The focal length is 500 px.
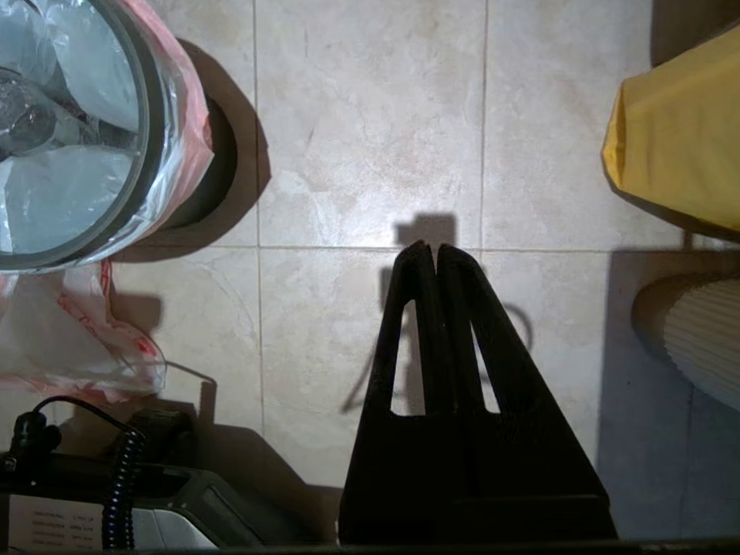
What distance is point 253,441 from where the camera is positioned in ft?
2.402

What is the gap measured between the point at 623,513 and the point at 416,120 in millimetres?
637

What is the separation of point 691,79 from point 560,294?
30.9cm

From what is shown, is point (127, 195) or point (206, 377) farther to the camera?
point (206, 377)

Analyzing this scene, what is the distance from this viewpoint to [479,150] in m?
0.661

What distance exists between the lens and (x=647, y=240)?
2.161 ft

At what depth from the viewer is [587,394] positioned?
0.688m

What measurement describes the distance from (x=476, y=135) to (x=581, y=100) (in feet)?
0.478

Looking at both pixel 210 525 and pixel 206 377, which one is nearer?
pixel 210 525

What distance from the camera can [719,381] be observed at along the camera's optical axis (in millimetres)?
485

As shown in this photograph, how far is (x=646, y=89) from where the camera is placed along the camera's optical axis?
55.4cm

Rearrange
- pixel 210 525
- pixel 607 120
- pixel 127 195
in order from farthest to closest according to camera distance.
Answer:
pixel 607 120 > pixel 210 525 > pixel 127 195

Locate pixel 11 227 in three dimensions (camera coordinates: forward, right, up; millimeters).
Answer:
(441, -308, 43)

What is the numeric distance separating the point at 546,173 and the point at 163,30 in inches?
18.78

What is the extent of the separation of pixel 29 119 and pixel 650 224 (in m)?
0.727

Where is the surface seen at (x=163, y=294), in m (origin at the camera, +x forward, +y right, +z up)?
(0.718, -0.292, -0.023)

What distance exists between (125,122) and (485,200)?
17.06 inches

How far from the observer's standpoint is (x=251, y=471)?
2.425ft

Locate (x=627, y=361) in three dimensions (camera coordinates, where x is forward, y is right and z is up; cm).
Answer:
(68.1, 36.5, -11.9)

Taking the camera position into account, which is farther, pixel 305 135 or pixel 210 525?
pixel 305 135

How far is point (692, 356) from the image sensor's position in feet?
1.727

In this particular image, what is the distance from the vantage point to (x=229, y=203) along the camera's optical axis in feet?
2.291

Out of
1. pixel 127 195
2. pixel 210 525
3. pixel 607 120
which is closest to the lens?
pixel 127 195
